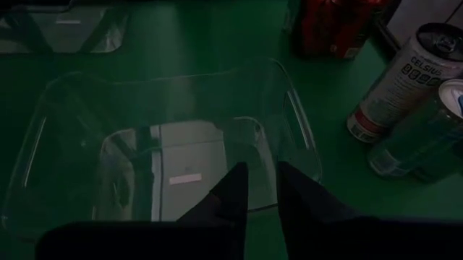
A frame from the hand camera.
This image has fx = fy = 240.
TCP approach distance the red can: 12.0 inches.
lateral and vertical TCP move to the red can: Right 5.8 inches and up 3.3 inches.
